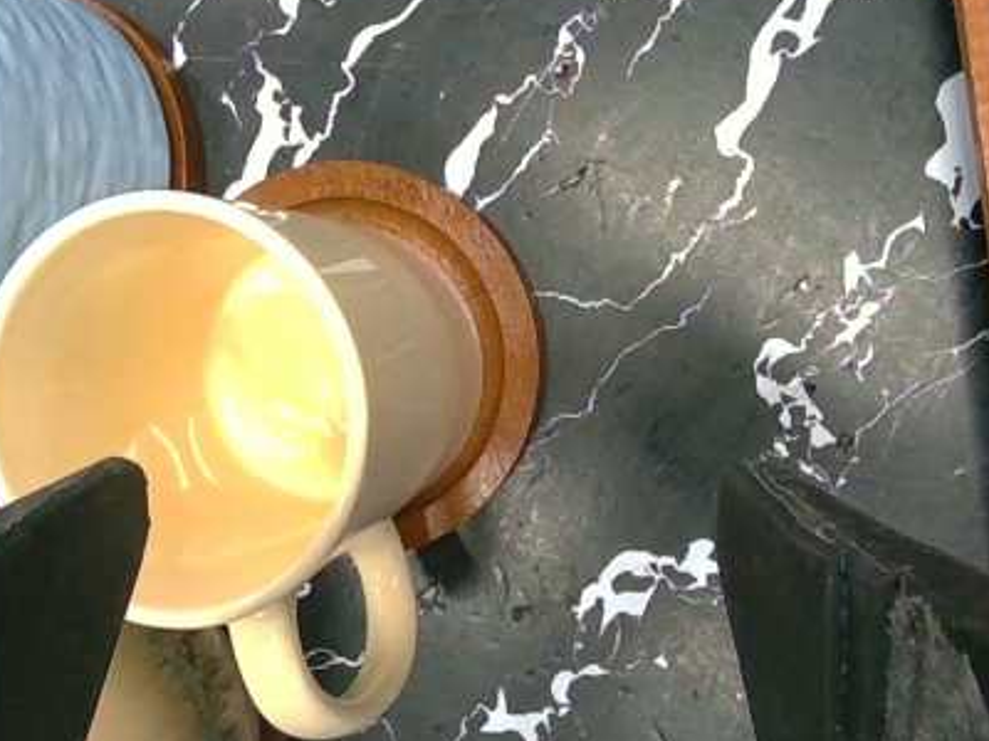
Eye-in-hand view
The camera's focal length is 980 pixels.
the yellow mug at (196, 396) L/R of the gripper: Left
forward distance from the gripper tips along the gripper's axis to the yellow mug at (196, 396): 2.1 inches
